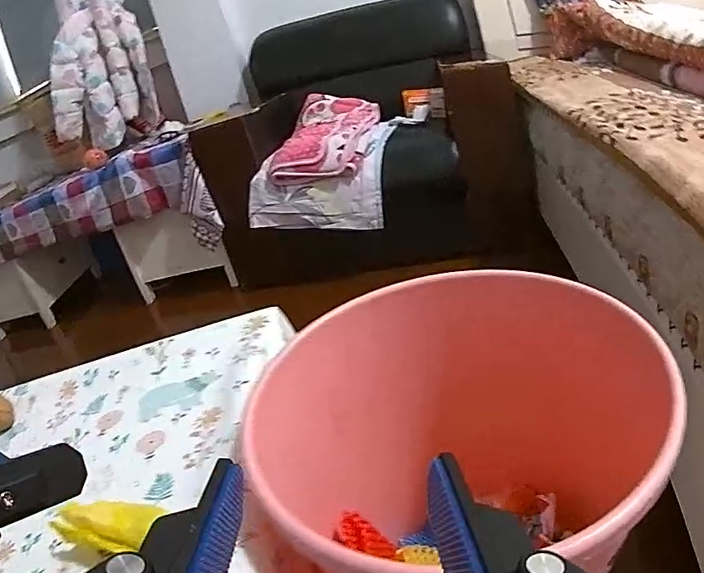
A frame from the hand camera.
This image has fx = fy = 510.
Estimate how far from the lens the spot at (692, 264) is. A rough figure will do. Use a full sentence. The spot at (692, 264) has a depth from the camera of 0.48 meters.
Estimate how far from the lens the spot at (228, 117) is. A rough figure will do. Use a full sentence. The spot at (228, 117) has a depth from the camera of 1.41 meters.
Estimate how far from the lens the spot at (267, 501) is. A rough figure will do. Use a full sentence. The spot at (267, 501) has a depth from the camera of 0.20 meters.
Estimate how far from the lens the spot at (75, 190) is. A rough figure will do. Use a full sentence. The spot at (75, 190) has a depth from the camera of 1.51 meters.
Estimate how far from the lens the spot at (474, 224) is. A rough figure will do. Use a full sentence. The spot at (474, 224) has a depth from the camera of 1.39 meters.
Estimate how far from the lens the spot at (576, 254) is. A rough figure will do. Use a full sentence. The spot at (576, 254) has a depth from the camera of 1.03 meters.
